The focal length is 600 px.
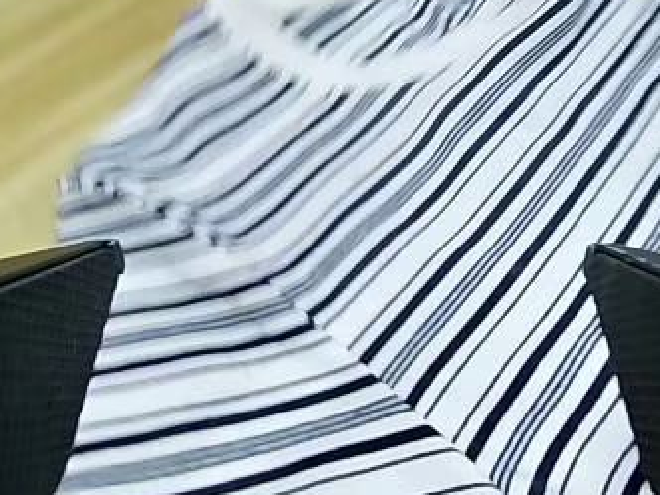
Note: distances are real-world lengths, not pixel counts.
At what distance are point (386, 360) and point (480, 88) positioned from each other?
112mm

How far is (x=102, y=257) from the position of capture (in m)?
0.094

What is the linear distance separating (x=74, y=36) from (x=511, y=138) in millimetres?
172

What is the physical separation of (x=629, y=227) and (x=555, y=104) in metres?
0.055

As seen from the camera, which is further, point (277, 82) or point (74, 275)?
point (277, 82)

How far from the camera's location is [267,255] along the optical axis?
18.6 cm

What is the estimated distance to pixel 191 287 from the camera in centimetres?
18.1

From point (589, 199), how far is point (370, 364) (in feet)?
0.302

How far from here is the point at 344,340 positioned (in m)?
0.170

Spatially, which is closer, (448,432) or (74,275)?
(74,275)

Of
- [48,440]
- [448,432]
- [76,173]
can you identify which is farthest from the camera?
[76,173]

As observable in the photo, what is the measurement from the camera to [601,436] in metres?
0.153

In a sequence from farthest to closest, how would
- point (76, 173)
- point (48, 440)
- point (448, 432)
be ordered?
point (76, 173) > point (448, 432) > point (48, 440)

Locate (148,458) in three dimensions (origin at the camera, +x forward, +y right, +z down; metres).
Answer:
(0.155, -0.045, 0.052)

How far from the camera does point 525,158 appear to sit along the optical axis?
20.2cm

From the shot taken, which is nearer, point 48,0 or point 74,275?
point 74,275

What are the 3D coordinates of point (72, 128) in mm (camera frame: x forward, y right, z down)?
(214, -89, -42)

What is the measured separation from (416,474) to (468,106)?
0.421ft

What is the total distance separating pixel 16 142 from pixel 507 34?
18.5 centimetres

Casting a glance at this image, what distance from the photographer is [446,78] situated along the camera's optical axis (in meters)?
0.222

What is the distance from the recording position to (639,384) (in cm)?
8.0

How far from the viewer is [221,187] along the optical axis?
19.9 centimetres

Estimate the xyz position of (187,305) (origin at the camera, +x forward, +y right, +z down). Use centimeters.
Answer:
(17.8, -4.1, 1.7)
